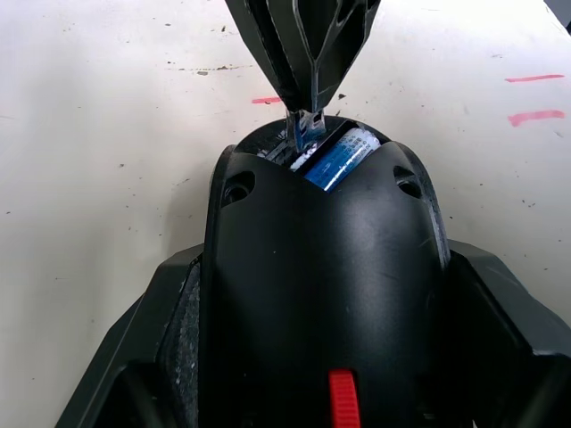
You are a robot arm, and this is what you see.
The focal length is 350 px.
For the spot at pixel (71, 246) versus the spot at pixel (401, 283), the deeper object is the spot at pixel (71, 246).
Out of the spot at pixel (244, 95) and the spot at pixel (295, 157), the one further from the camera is the spot at pixel (244, 95).
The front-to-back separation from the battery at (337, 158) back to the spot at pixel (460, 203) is 2.1 cm.
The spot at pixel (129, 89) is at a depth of 13.9 cm.
